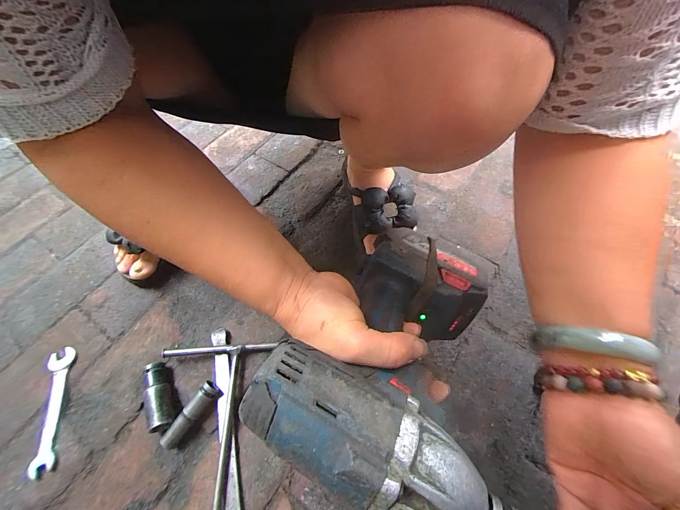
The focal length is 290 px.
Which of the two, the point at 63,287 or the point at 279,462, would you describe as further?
the point at 63,287

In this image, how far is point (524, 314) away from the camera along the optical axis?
41.3 centimetres

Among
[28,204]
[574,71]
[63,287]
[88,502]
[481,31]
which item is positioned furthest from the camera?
[28,204]

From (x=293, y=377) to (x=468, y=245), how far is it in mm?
400

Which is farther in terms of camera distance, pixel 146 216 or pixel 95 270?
pixel 95 270

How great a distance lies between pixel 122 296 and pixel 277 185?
1.041 feet

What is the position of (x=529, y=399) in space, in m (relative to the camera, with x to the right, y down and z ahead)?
(0.231, 0.176, 0.355)

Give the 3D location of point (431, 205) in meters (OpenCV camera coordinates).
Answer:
(0.162, -0.088, 0.514)

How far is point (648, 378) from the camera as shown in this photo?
0.578 feet

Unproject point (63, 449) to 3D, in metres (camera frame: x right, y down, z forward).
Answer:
(-0.343, 0.241, 0.359)

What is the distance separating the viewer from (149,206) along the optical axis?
0.629 ft

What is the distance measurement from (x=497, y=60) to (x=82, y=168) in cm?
24.9

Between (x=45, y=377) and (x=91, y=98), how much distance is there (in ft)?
1.45

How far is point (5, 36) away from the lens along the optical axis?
135 mm

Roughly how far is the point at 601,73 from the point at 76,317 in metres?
0.67

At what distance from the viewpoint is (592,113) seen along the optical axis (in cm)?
19.2

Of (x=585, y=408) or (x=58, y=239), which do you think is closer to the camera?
(x=585, y=408)

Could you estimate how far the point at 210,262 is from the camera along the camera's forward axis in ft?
0.65

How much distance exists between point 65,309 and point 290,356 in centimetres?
50.3

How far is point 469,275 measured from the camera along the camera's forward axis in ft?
0.95

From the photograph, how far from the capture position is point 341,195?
0.54 metres

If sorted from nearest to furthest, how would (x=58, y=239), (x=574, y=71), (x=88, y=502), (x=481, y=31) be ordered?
(x=481, y=31), (x=574, y=71), (x=88, y=502), (x=58, y=239)

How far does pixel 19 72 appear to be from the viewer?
14.7 cm
